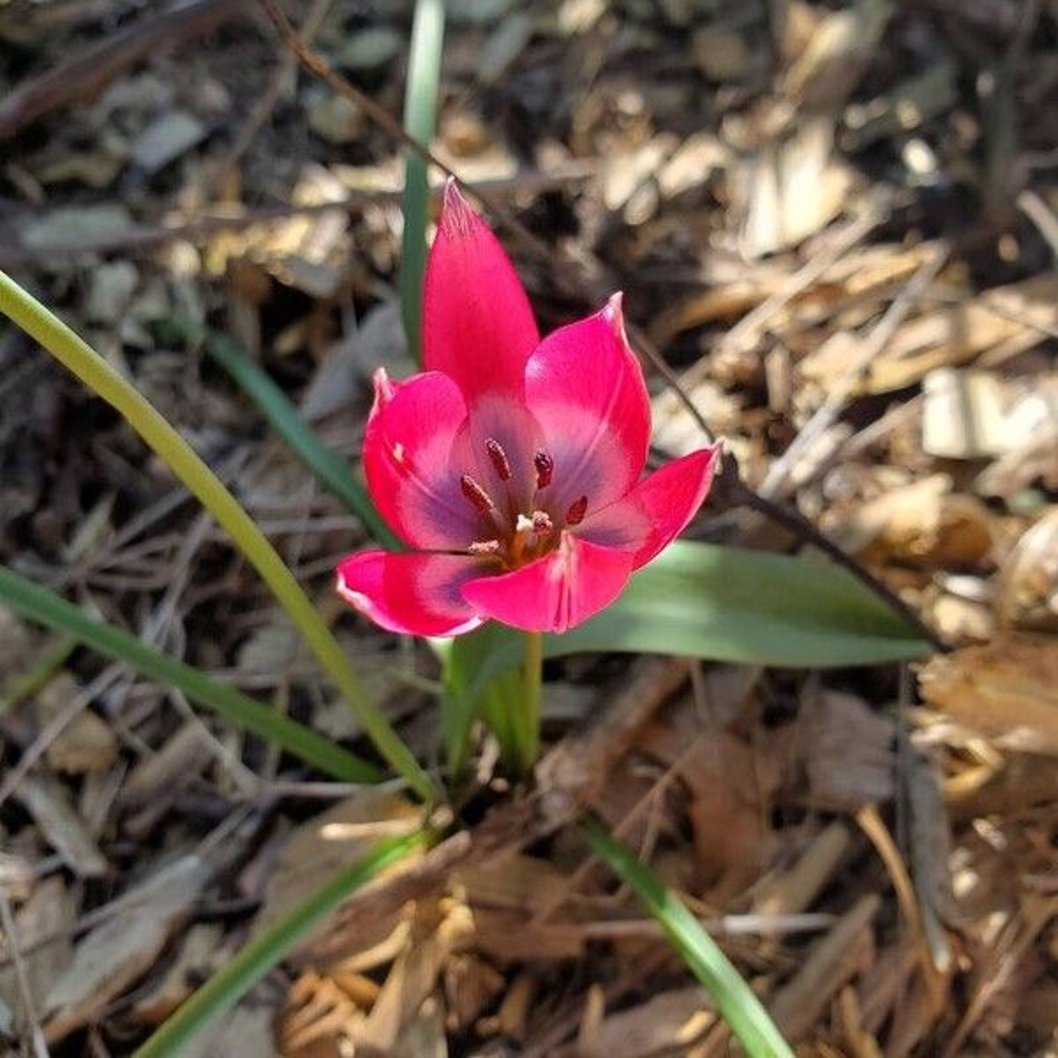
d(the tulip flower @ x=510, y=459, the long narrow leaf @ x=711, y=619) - 5.0 cm
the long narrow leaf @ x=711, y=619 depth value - 34.5 cm
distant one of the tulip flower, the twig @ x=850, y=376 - the twig
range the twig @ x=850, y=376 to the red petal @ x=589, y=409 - 12.1 cm
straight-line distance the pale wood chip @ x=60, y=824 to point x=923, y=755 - 14.5 cm
